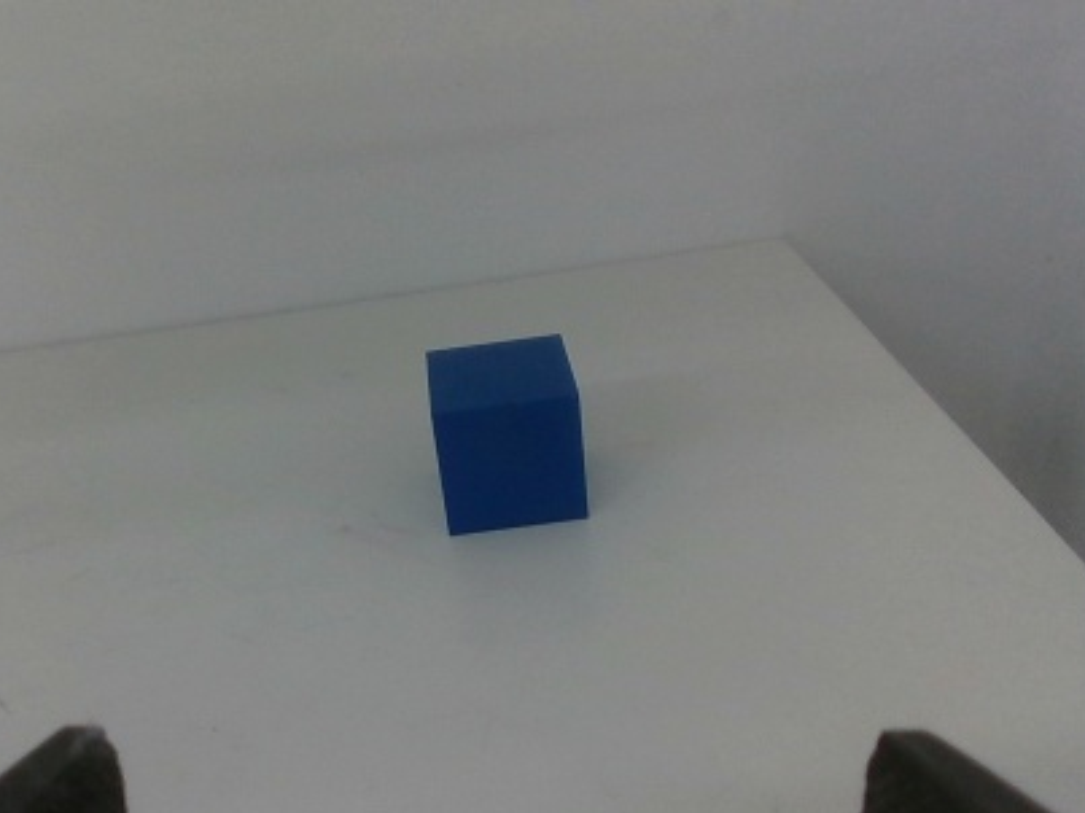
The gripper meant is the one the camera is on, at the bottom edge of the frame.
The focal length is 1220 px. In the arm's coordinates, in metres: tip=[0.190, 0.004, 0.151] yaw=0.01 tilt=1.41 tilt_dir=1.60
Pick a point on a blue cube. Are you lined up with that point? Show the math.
Blue cube: at (507, 434)
Spot straight below the gripper: below the picture
Offset right in the picture ≈ 0.007 m
Offset up in the picture ≈ 0.281 m
Picture right, in the arm's axes = (cos(yaw), sin(yaw)) = (cos(0.01), sin(0.01)) = (1.000, 0.010)
Picture up, in the arm's axes = (-sin(yaw), cos(yaw)) = (-0.010, 1.000)
Move = offset right · picture right + offset up · picture up = 0.007 · (1.000, 0.010) + 0.281 · (-0.010, 1.000) = (0.004, 0.281) m
Goal = tip + move = (0.190, 0.004) + (0.004, 0.281) = (0.194, 0.285) m
Length of the move = √(0.004² + 0.281²) = 0.281 m
Lined up (within 0.02 m)? 0.281 ≥ 0.02, so no
